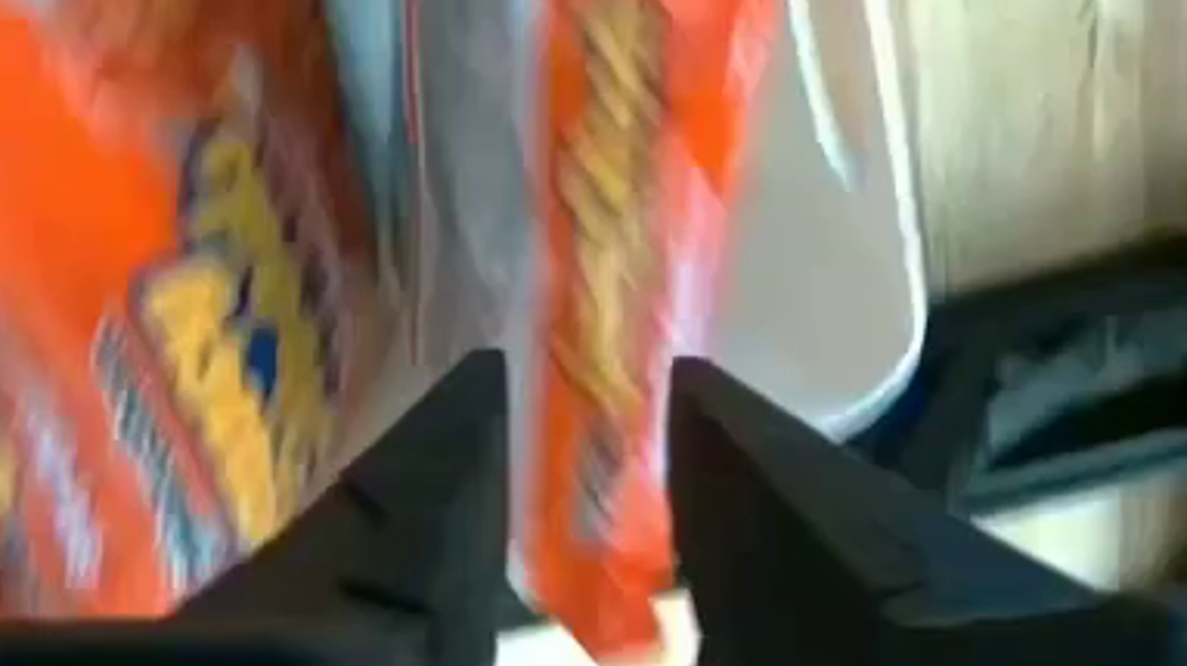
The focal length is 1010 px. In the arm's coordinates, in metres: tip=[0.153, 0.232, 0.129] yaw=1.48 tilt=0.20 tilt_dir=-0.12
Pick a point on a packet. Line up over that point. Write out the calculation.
Packet: pixel (593, 44)
Where the gripper would land: (578, 305)
Offset right in the image ~ 0.001 m
Offset up in the image ~ 0.031 m
Image right, in the arm's axes = (cos(yaw), sin(yaw)) = (cos(1.48), sin(1.48)) = (0.091, 0.996)
Image up, in the arm's axes = (-sin(yaw), cos(yaw)) = (-0.996, 0.091)
Move = offset right * image right + offset up * image up = 0.001 * (0.091, 0.996) + 0.031 * (-0.996, 0.091) = (-0.031, 0.004) m
New position = tip + move = (0.153, 0.232) + (-0.031, 0.004) = (0.122, 0.236) m
Distance to move = sqrt((-0.031)**2 + 0.004**2) = 0.031 m
Already lined up (within 0.02 m)? 0.031 >= 0.02, so no
